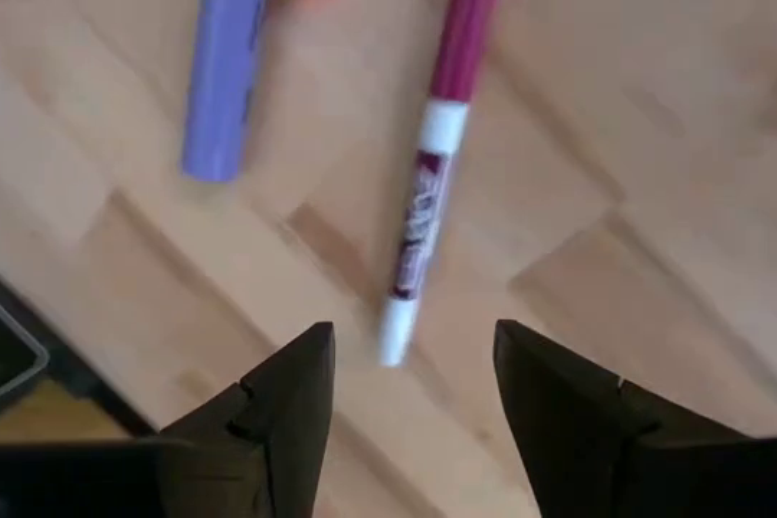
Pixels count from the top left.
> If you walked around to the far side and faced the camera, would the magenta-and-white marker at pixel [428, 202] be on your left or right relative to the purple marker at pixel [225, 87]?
Left.
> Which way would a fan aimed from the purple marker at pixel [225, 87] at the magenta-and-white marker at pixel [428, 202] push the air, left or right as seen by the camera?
Right.
